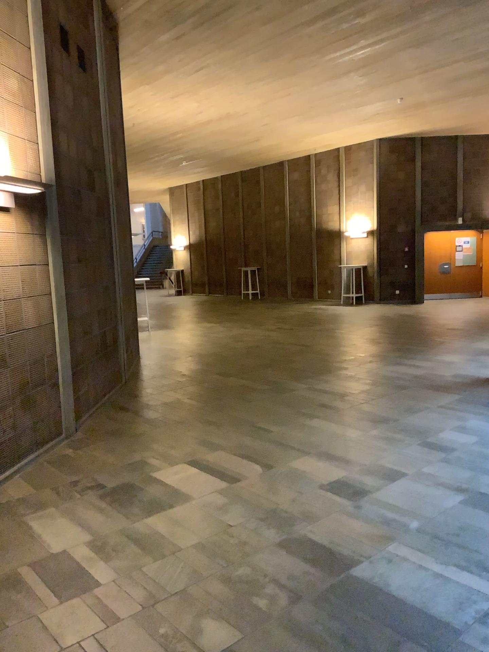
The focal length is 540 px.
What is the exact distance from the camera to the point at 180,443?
4.60m

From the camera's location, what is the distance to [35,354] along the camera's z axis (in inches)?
172

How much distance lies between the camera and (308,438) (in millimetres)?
4602

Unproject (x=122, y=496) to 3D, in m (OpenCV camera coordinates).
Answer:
(-0.81, 1.18, 3.60)

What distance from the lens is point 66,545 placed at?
3.01 metres

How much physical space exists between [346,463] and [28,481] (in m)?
2.33

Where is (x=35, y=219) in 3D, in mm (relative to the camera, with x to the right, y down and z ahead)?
(-1692, -813, 4406)

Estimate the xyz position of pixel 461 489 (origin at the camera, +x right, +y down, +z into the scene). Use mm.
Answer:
(1410, 1103, 3506)

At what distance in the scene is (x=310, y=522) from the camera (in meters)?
3.17

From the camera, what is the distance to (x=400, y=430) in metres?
4.65

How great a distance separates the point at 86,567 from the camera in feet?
9.10

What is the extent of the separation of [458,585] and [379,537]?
0.52 metres

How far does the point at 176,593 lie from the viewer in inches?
100

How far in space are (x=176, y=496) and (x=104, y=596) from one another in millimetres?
1068

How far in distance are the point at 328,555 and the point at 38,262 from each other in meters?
3.16

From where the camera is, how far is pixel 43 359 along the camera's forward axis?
448cm
